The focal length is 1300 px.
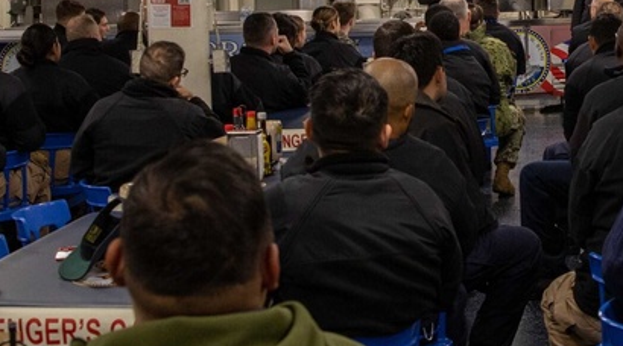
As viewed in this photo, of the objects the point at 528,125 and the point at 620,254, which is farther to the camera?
the point at 528,125

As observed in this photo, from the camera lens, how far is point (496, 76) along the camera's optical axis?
8.59 meters

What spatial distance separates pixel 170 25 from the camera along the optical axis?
918 centimetres

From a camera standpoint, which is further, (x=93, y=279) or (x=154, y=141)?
(x=154, y=141)

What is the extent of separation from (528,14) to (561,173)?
11.4 m

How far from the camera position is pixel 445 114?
216 inches

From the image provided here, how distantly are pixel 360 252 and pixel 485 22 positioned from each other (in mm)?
7110

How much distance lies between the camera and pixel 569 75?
27.6 feet

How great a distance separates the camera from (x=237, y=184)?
5.67ft

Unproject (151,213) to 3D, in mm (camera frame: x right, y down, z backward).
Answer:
(-199, 50, -1679)

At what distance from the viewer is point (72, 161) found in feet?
20.7

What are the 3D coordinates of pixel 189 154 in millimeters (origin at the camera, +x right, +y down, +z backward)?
(-164, -26, -1804)

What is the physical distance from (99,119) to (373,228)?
2.84m

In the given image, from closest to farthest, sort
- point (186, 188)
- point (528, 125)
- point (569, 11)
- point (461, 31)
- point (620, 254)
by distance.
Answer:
point (186, 188) → point (620, 254) → point (461, 31) → point (528, 125) → point (569, 11)

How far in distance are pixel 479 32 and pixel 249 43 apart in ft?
6.36

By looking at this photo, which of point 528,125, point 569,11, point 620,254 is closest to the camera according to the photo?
point 620,254

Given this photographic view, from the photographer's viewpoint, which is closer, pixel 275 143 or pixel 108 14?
pixel 275 143

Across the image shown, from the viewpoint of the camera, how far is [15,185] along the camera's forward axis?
774 centimetres

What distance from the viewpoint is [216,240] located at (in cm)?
166

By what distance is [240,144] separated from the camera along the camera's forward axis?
508 centimetres

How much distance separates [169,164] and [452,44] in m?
6.59

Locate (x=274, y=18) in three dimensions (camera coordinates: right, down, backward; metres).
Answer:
(-0.28, -1.17, -9.95)

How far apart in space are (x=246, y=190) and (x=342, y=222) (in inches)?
76.0
